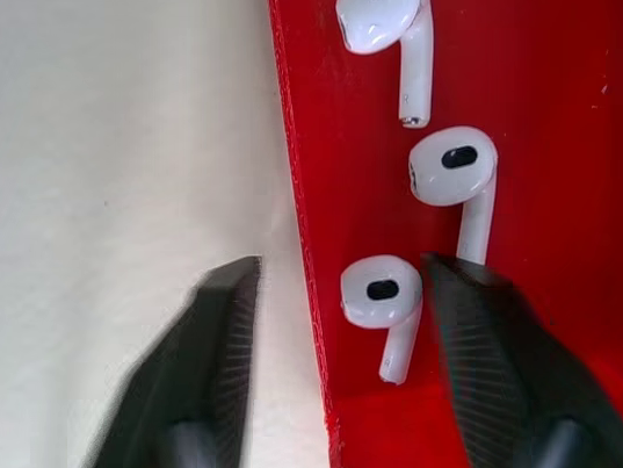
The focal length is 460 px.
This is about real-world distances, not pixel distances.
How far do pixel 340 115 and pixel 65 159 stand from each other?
67 mm

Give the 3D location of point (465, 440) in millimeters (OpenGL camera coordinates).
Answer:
(28, -38, -83)

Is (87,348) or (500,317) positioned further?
(87,348)

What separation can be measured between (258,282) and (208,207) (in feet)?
0.07

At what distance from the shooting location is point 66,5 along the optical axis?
10.4 centimetres

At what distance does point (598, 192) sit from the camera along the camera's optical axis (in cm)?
10.7

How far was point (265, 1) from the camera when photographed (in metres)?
0.10

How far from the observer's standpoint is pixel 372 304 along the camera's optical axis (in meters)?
0.10

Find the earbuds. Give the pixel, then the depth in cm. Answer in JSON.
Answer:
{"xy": [382, 295], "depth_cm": 10.0}

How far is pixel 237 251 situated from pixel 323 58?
5.0 centimetres

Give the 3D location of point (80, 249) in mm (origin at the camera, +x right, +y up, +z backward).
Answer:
(-58, -4, -116)

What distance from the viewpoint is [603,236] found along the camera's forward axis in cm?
10.9

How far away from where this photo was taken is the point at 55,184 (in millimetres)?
112

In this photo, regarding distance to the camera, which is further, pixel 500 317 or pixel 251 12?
pixel 251 12

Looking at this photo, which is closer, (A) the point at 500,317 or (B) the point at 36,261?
(A) the point at 500,317

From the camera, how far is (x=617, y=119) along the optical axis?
0.10 metres

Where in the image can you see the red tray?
(559, 186)

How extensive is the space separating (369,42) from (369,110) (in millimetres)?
16

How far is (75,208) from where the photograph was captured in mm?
114
